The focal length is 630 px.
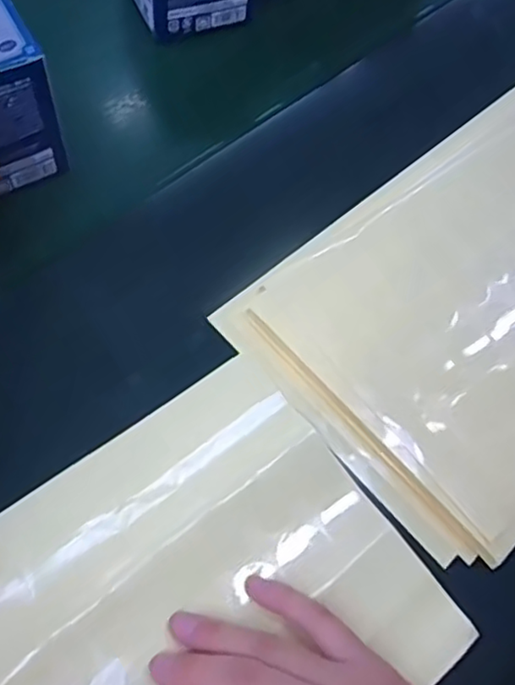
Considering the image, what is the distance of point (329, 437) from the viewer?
33.1 cm

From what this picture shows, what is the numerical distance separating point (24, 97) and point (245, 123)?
0.944 feet

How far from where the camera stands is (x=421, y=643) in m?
0.298

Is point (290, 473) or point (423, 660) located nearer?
point (423, 660)

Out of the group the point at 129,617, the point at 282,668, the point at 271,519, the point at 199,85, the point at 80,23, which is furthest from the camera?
the point at 199,85

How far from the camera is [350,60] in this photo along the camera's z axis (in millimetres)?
577

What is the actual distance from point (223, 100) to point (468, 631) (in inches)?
17.46

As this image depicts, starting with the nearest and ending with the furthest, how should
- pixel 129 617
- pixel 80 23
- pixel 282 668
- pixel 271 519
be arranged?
pixel 282 668 < pixel 129 617 < pixel 271 519 < pixel 80 23

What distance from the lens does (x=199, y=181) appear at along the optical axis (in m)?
0.599

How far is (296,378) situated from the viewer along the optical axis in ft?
1.123

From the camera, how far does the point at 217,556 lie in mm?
309

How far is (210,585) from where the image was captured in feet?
0.999

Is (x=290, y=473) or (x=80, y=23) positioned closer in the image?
(x=290, y=473)

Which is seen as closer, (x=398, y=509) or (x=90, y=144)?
(x=398, y=509)

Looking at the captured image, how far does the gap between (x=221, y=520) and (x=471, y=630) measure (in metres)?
0.118

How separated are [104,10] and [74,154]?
0.415 feet

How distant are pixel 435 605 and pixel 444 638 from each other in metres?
0.013

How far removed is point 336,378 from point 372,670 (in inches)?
4.95

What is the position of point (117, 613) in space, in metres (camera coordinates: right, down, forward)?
(-0.061, 0.116, 0.288)

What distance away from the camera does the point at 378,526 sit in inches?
12.40

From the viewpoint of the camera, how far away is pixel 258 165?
2.060 ft

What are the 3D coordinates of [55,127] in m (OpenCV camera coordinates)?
(-0.117, -0.124, 0.348)

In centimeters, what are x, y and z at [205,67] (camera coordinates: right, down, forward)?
(-4.5, -23.9, 52.4)
